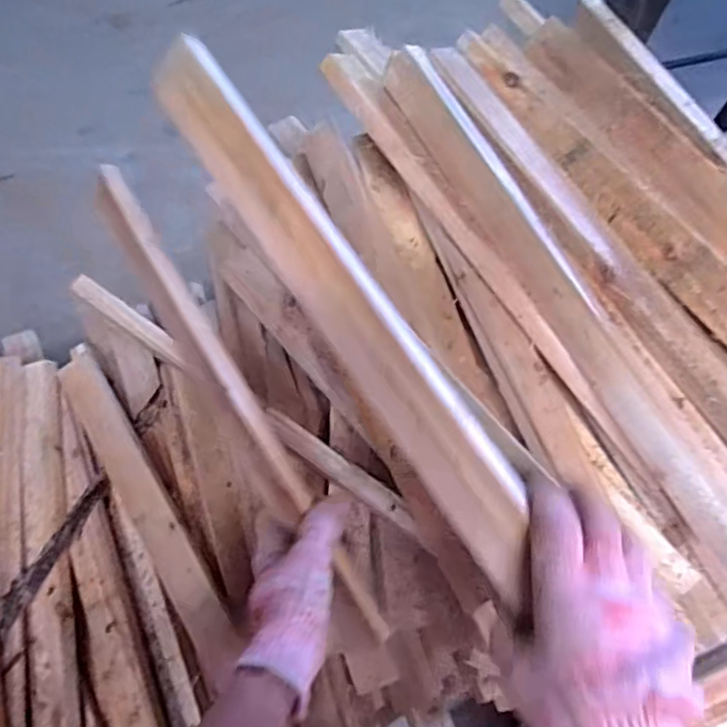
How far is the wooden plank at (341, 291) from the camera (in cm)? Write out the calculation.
Endpoints: (173, 46), (525, 563)
Real span ≈ 39.0 cm
Span in the image = sqrt((525 - 173)^2 + (563 - 46)^2) = 625 px
Focal length ≈ 600 px
Distance from the camera = focal length * real span / span in the image = 600 * 39.0 / 625 = 37.4 cm
